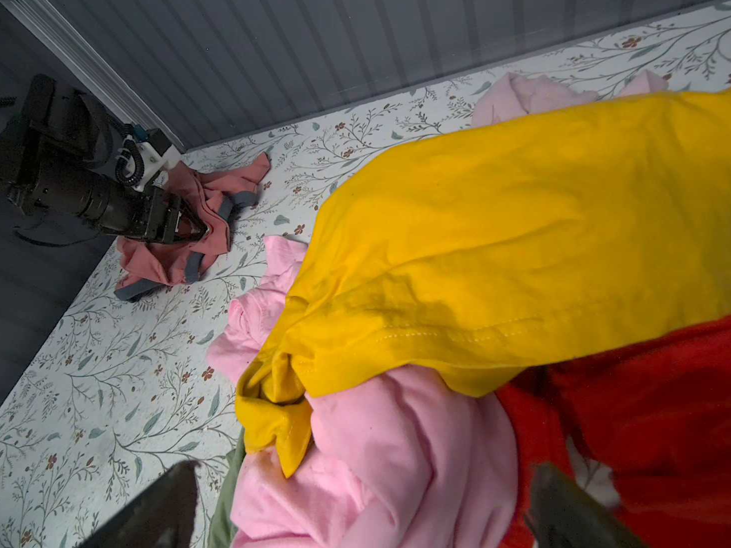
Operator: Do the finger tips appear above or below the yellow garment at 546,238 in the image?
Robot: below
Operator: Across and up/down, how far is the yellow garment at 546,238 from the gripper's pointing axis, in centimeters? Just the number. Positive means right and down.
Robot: [8.9, -3.5]
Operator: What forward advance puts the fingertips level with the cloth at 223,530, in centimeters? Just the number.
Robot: 9.3
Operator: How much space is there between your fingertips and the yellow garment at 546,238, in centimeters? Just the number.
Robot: 13.2
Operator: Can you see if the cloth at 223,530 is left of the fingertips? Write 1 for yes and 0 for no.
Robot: 1
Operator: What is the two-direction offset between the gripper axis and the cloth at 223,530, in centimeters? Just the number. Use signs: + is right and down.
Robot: [-10.7, 18.6]
